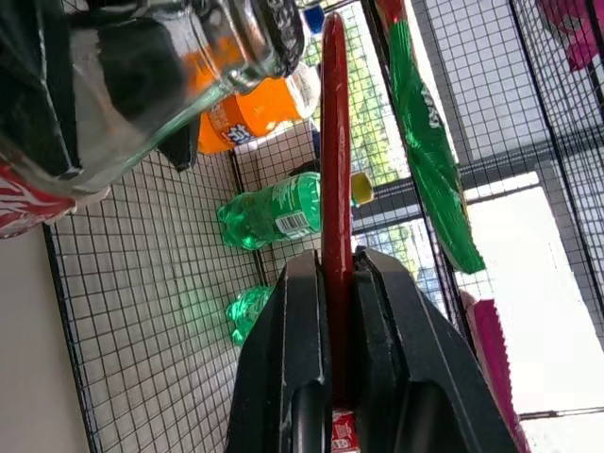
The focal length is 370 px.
At what distance from the camera does pixel column 473, row 359 appear, in millimeters? Digits only. Answer: 61
How far is the opener located at column 332, row 142 to pixel column 157, row 423, in millimeters? Digits only. Answer: 237
Depth estimate for the opener located at column 332, row 142, please. In millimeters, please. Digits only. Answer: 87
how far is pixel column 311, row 343 from pixel column 335, row 219 in real life
In millimeters, please. Digits only. Answer: 30
